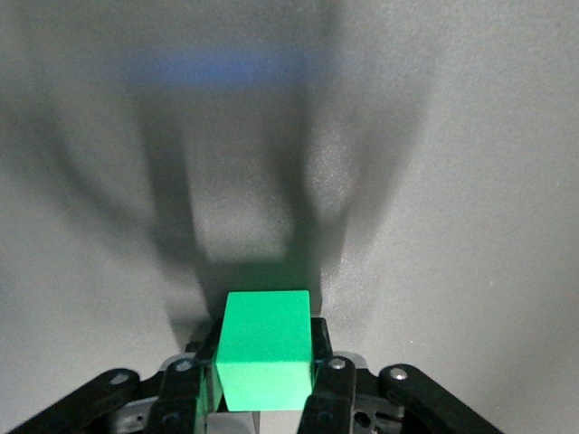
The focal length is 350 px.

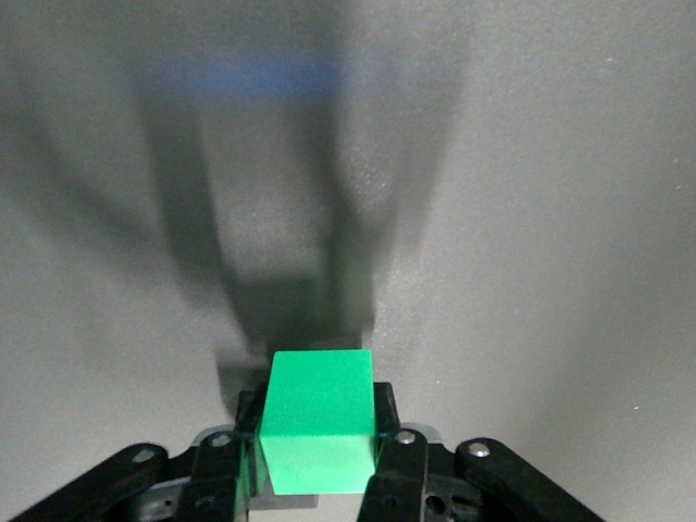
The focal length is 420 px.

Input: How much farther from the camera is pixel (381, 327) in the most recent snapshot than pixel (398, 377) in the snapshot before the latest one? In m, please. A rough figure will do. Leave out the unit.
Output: 0.06
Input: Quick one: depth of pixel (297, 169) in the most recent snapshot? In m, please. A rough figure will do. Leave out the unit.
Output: 0.12
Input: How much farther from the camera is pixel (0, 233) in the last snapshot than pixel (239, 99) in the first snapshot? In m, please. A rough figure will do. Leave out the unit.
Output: 0.02
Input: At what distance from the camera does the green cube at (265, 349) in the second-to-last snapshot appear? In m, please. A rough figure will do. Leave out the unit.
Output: 0.13
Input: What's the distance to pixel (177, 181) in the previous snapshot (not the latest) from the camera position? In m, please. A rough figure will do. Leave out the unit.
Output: 0.12
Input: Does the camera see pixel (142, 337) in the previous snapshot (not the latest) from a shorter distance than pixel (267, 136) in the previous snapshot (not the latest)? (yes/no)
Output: no
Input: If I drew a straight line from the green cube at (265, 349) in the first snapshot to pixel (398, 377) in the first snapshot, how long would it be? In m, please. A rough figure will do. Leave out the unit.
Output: 0.05
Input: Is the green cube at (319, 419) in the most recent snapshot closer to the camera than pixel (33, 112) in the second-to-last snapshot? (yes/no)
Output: no
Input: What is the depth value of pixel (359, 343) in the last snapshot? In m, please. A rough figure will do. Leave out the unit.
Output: 0.17
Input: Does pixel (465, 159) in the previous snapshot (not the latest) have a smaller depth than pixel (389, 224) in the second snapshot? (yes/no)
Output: yes
